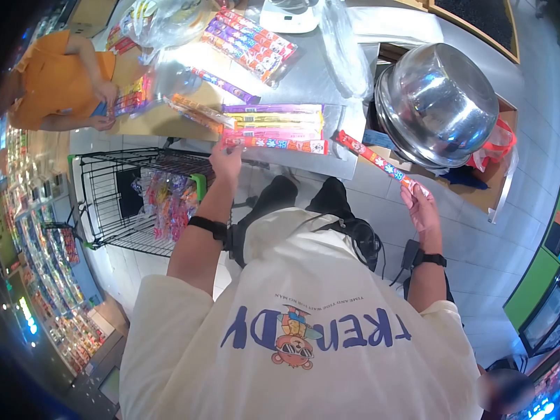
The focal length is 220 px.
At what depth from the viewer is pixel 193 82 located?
0.551 meters

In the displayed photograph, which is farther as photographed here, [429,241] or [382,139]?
[382,139]

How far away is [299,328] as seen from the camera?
9.54 inches

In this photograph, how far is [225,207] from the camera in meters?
0.437

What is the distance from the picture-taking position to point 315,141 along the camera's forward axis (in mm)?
506

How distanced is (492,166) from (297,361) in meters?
0.845

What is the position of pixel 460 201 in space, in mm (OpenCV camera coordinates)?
(1324, -69, 1175)

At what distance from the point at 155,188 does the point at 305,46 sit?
2.830ft

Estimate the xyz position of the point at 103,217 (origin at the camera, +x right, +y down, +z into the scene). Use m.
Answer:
(-0.986, 0.038, 0.892)

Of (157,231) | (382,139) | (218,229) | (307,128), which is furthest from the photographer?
(157,231)

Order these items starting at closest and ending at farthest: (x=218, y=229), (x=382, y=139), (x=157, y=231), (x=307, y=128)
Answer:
(x=218, y=229) → (x=307, y=128) → (x=382, y=139) → (x=157, y=231)

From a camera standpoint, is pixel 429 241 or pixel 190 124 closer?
pixel 429 241

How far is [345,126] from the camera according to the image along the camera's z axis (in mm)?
501

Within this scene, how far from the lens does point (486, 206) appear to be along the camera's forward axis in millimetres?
482

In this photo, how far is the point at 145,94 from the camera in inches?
23.85

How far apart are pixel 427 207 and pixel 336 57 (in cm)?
43.8

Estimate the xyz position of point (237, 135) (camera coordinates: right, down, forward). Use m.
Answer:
(-0.121, -0.204, 0.562)

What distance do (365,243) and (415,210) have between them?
174 millimetres

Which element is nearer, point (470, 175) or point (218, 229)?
point (218, 229)

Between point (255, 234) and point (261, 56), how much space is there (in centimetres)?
46.5

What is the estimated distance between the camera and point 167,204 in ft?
2.854

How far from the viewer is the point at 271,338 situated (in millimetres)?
216

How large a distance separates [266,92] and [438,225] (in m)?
0.573
